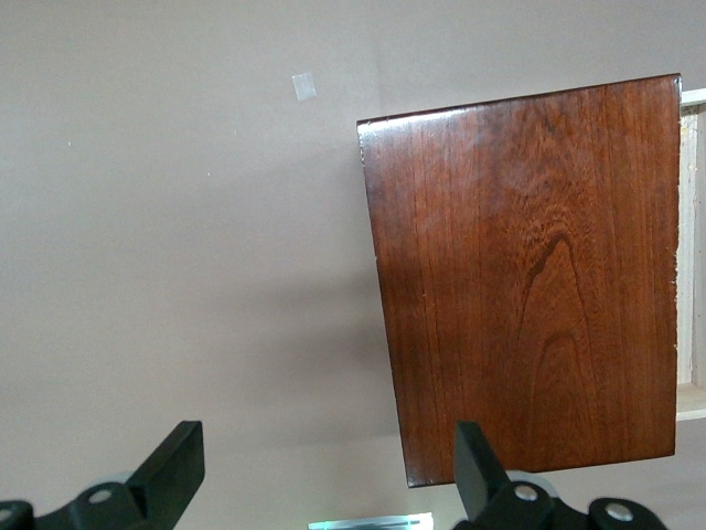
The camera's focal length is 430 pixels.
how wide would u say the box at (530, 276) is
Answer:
Approx. 25.3 cm.
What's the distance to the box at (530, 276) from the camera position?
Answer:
Approx. 36.5 cm.
